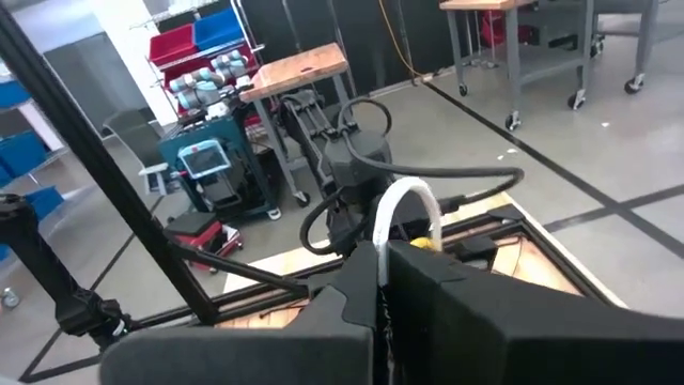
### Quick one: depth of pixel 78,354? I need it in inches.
84.8

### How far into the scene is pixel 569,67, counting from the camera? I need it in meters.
2.764

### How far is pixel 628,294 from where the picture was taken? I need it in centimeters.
143.2

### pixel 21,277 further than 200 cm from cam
yes

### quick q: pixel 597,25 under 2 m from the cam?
no

